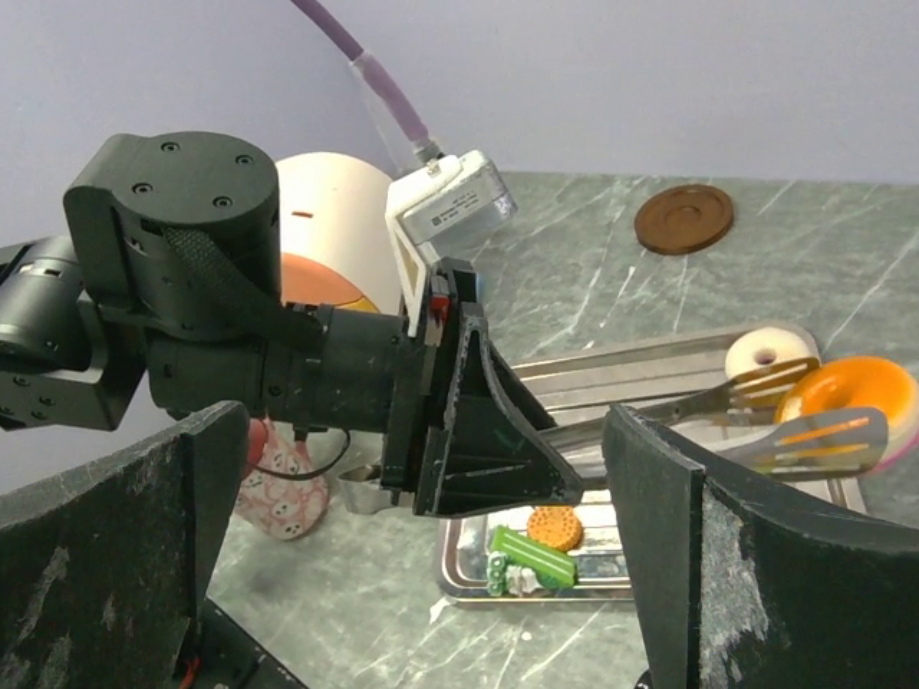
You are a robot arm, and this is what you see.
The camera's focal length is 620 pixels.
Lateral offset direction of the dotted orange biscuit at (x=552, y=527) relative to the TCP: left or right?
right
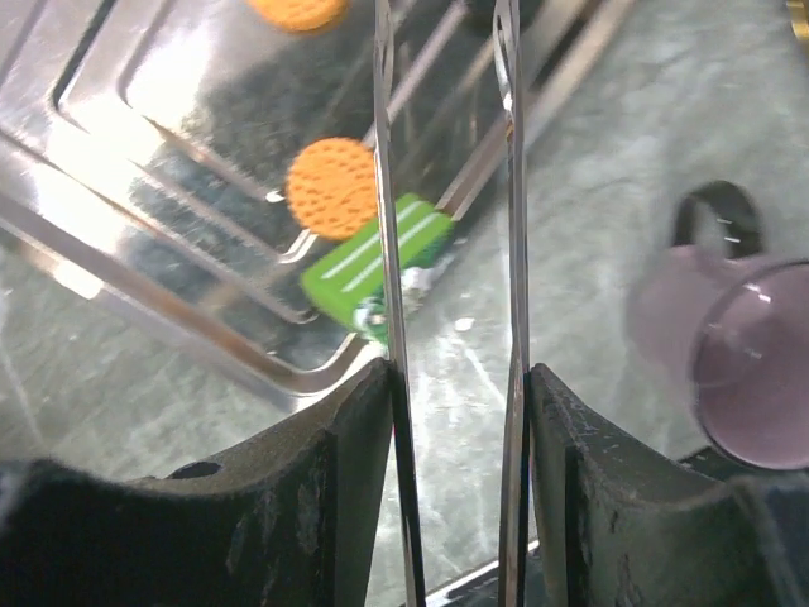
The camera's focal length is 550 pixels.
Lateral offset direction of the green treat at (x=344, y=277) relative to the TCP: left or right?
left
